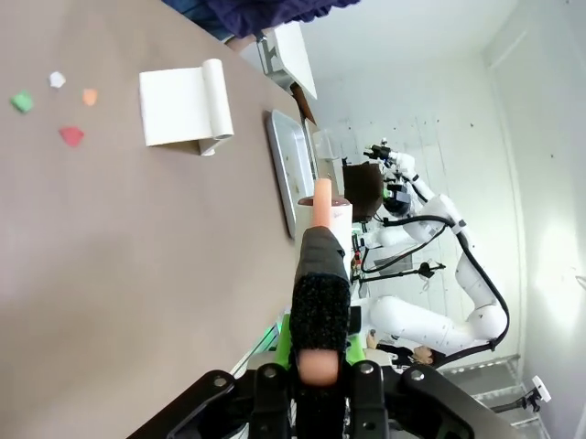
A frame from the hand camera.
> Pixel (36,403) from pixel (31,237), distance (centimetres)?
The distance is about 13.6 centimetres.
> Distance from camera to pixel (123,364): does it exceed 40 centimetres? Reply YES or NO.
NO
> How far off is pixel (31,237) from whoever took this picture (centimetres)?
Somewhere near 21.2 centimetres.
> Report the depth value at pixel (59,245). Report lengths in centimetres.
24.1 centimetres.
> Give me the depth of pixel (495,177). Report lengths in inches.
Maybe 136.1 inches.
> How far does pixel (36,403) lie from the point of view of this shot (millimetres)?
Around 176 millimetres.
